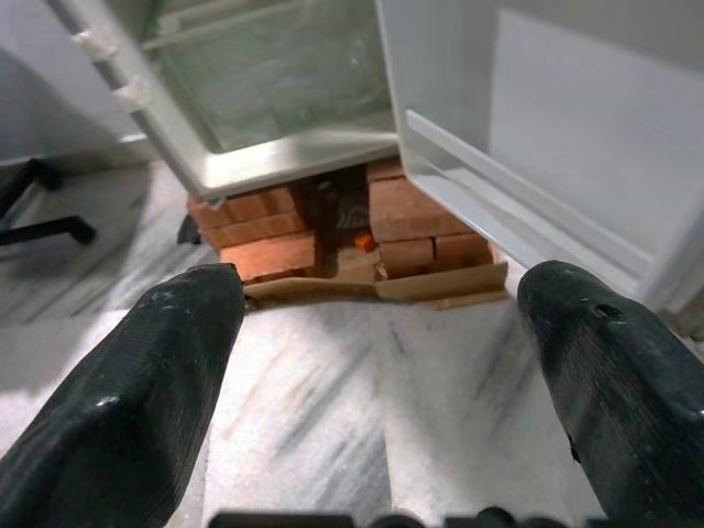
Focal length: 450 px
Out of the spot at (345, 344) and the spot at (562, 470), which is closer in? the spot at (562, 470)
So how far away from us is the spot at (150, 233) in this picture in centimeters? 112.2cm
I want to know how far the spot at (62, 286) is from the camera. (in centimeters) 109.2cm
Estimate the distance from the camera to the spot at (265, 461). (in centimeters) 76.2cm
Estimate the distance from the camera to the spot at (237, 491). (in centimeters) 74.4cm
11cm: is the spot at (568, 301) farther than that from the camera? no
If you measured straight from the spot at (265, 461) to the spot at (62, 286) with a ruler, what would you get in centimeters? 71.4cm
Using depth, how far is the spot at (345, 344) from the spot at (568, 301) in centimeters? 78.4cm
